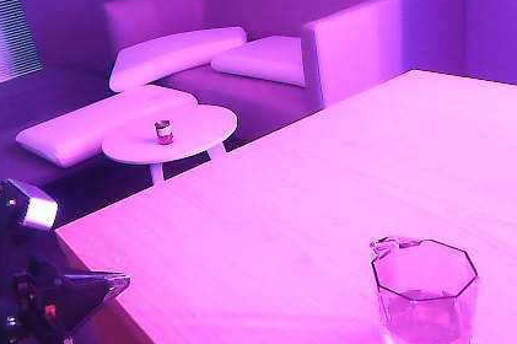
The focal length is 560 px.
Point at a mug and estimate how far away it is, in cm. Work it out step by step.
Pixel: (425, 313)
Edge pixels: (380, 312), (473, 312)
Size in pixels = 473 − 380 = 93 px
Real size ≈ 7.1 cm
Distance from the camera = focal length × real size / size in pixels = 560 × 7.1 / 93 = 42.8 cm
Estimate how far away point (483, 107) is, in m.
0.96
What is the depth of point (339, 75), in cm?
194.0
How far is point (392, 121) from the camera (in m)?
0.97
